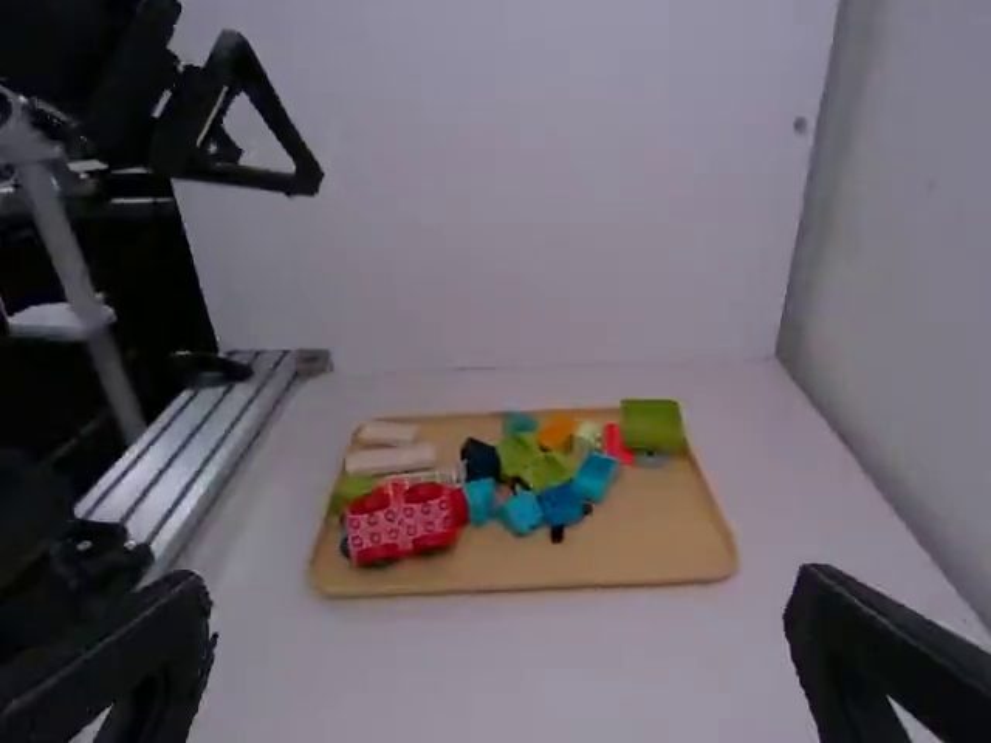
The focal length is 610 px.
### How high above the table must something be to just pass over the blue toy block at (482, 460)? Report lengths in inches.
1.9 inches

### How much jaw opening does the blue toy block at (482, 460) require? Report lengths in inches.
1.5 inches

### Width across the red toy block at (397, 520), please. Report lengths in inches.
4.4 inches

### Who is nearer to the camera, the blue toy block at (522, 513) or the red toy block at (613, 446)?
the blue toy block

